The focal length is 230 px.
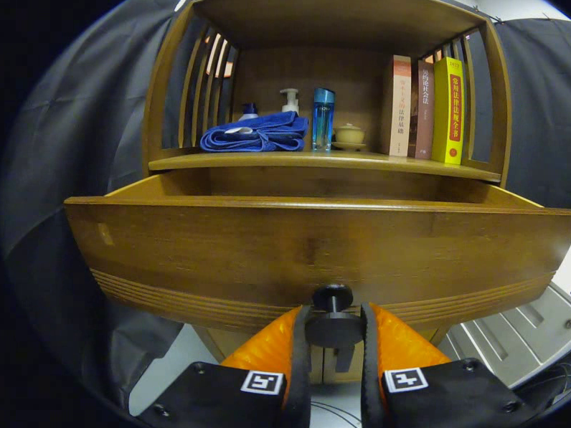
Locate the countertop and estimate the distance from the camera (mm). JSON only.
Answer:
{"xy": [326, 161], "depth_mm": 273}

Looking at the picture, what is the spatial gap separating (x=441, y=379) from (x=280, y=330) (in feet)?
0.28

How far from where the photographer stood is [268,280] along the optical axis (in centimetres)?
15.0

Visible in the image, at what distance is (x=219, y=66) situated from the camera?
1.495ft

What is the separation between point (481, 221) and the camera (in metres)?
0.12

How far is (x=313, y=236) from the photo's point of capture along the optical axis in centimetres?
13.6

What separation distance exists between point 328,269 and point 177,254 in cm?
10.5

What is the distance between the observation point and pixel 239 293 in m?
0.16

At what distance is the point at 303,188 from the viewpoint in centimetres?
42.6

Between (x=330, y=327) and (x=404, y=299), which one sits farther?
(x=404, y=299)

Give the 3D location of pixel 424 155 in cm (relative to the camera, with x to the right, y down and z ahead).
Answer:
(28.7, -14.6, 42.1)

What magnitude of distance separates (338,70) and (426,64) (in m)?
0.25

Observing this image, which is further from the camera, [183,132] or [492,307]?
[183,132]

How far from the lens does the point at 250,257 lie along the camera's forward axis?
14.6cm

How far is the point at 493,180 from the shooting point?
24.5cm

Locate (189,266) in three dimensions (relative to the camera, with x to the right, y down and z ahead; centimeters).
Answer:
(-7.1, 4.2, 15.5)

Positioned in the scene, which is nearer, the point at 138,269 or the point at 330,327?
the point at 330,327

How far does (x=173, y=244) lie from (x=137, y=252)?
44 millimetres

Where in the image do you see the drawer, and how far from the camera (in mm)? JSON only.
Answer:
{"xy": [326, 244], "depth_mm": 136}
